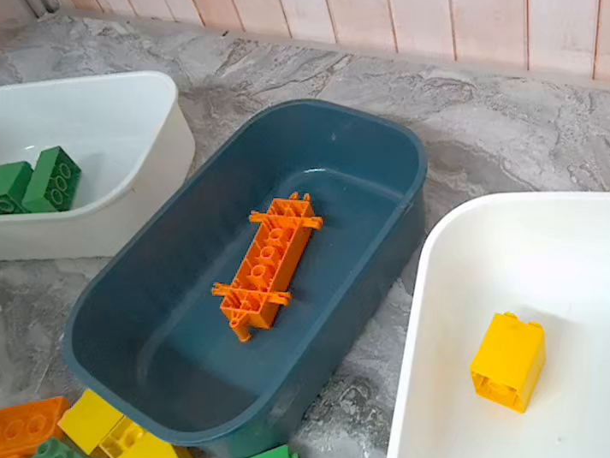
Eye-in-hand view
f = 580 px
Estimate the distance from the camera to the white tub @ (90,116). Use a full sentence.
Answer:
Relative to the camera, the white tub @ (90,116) sits at a depth of 61.5 cm.
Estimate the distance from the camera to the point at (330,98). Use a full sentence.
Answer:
Along the camera's viewing axis, the point at (330,98) is 57.1 cm out.
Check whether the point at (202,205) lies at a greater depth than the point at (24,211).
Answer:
No
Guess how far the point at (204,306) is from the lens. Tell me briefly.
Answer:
The point at (204,306) is at a depth of 45.6 cm.
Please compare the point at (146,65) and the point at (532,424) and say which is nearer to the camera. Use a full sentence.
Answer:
Comparing how far the point at (146,65) and the point at (532,424) are from the camera, the nearer is the point at (532,424).
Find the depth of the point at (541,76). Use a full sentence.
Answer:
The distance between the camera and the point at (541,76) comes out to 53.3 cm.
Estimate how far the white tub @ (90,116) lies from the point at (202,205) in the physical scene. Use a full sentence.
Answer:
The point at (202,205) and the white tub @ (90,116) are 21.9 cm apart.
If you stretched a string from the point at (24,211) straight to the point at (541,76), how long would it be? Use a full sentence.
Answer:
The point at (24,211) and the point at (541,76) are 48.8 cm apart.
